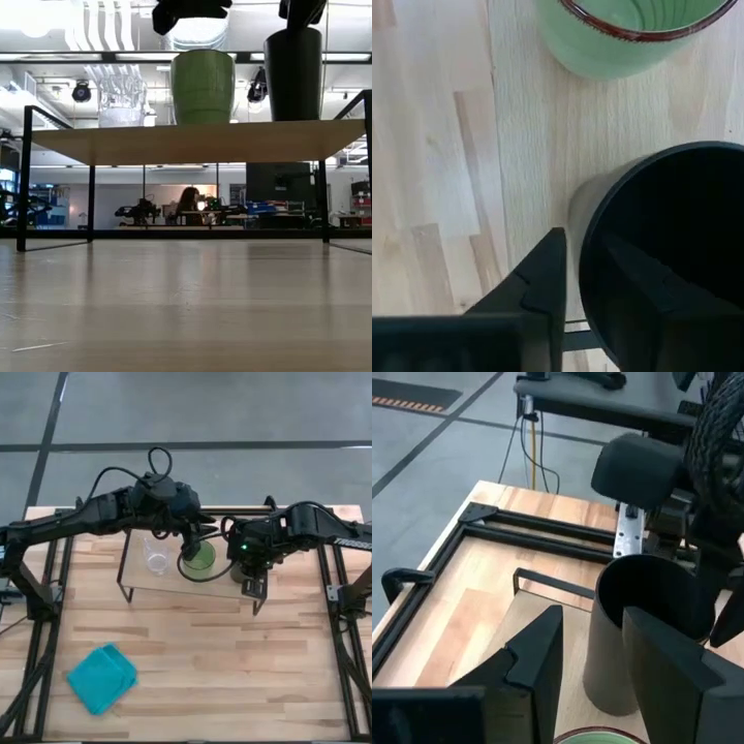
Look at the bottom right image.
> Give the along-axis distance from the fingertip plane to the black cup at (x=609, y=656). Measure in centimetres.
Around 8.8 cm forward.
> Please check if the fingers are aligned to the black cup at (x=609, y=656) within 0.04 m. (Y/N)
N
